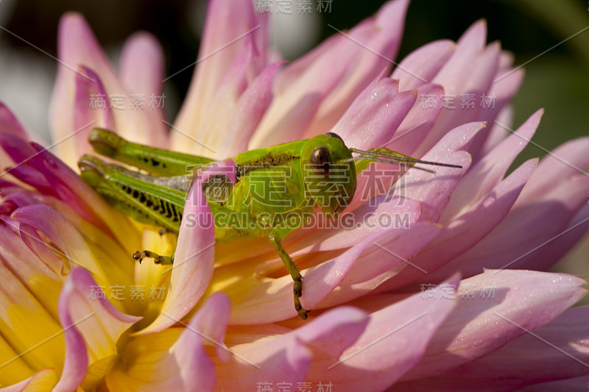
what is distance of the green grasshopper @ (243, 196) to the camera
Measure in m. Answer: 0.068
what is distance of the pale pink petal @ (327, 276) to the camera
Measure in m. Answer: 0.057
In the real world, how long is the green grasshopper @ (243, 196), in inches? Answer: 1.1
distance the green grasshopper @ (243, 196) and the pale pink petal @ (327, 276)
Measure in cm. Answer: 1.4
